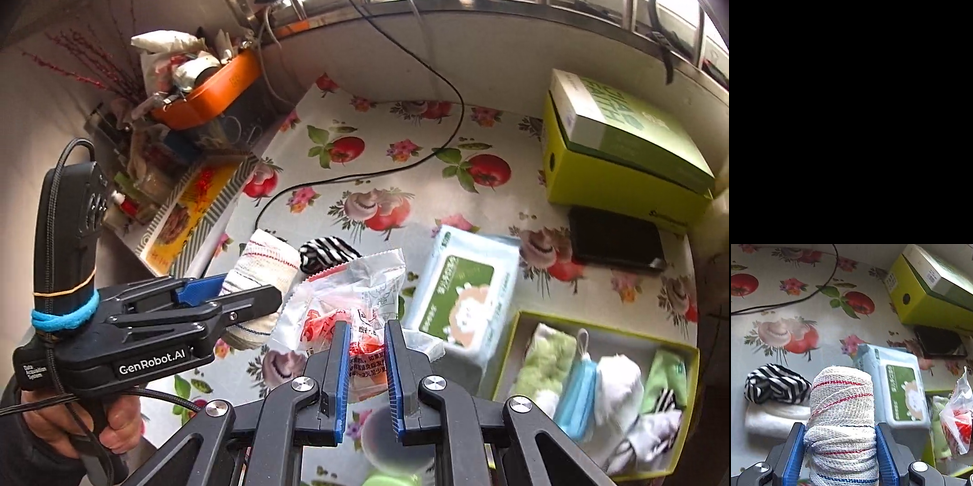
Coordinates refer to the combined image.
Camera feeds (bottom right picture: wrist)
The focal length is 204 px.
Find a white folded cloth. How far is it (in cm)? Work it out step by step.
Position in the image: (770, 422)
Endpoints: (776, 402), (778, 439)
Span in pixels = sqrt((778 - 776)^2 + (439 - 402)^2) = 37 px
Physical span: about 4.6 cm
Depth = focal length * physical span / span in pixels = 204 * 4.6 / 37 = 25.4 cm
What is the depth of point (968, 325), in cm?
45.0
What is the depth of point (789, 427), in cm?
23.9
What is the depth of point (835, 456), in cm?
9.4
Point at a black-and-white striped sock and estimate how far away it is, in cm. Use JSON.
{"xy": [773, 388], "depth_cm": 23.6}
